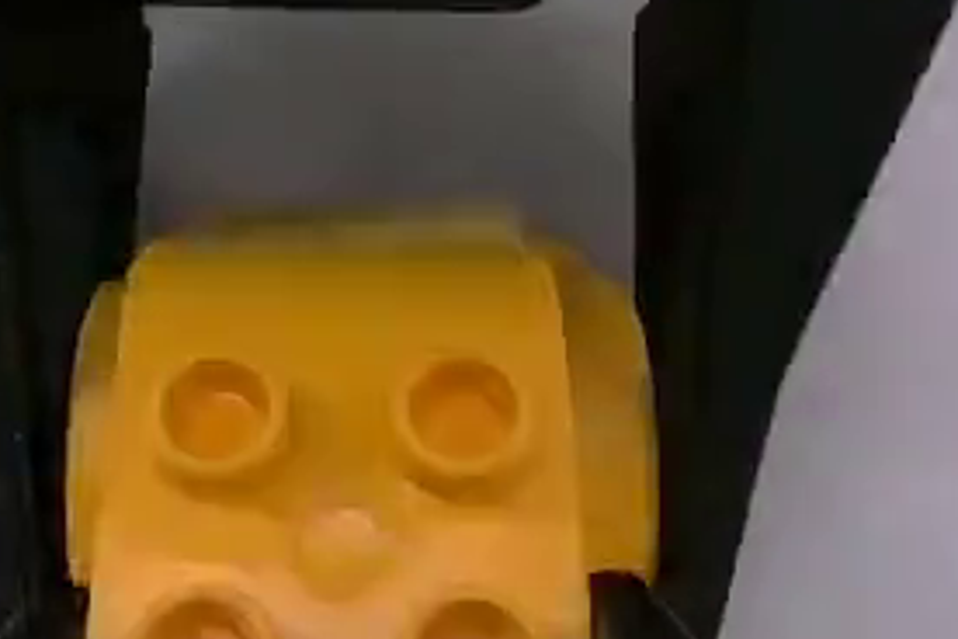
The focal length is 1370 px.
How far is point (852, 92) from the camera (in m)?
0.109
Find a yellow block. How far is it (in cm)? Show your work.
Position in the image: (359, 439)
Endpoints: (93, 594), (589, 602)
Size in pixels = sqrt((589 - 93)^2 + (602 - 594)^2) = 496 px
Real size: about 3.3 cm
Distance = focal length * real size / size in pixels = 1370 * 3.3 / 496 = 9.1 cm
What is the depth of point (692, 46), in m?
0.119
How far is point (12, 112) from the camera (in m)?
0.120
